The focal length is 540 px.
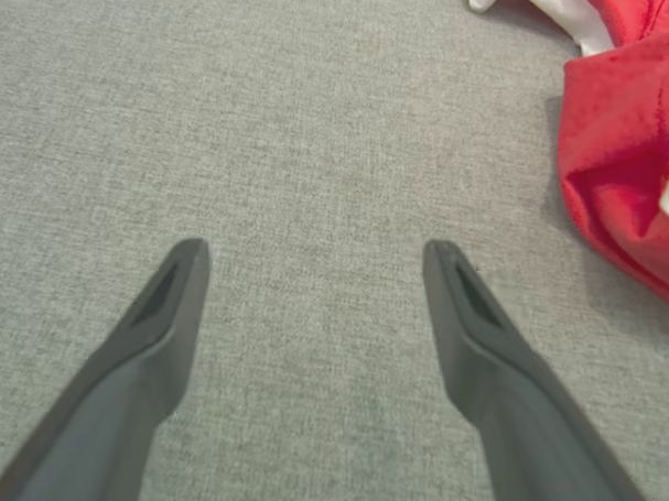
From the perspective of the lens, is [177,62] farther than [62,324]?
Yes

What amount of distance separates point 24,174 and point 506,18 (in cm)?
22.7

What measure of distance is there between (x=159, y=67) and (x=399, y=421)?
149 millimetres

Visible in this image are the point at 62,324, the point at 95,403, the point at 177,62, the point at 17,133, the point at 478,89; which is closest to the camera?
the point at 95,403

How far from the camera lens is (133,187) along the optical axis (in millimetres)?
159

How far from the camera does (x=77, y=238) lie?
14.7 centimetres

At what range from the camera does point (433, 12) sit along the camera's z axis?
0.25 meters

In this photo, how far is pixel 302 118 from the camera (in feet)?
0.62

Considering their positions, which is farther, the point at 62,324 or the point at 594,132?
the point at 594,132

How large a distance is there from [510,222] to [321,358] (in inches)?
3.15

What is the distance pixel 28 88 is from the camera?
17.6cm

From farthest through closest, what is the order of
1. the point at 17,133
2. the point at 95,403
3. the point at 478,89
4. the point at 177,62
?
the point at 478,89 > the point at 177,62 > the point at 17,133 > the point at 95,403

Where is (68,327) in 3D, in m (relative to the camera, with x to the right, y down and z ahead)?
(-0.068, 0.020, 0.134)

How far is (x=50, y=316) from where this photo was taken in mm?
134

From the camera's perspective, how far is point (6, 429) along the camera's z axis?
0.392 ft

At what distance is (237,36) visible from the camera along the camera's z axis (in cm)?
21.4

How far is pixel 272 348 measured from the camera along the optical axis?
0.14 metres

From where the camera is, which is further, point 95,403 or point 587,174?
point 587,174

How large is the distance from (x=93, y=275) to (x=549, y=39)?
0.752 feet

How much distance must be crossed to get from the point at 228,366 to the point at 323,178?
69mm

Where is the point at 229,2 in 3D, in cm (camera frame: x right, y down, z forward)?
(-4.6, -10.9, 22.9)

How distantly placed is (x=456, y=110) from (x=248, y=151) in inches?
3.33

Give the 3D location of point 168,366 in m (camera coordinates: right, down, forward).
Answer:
(-0.025, 0.017, 0.080)
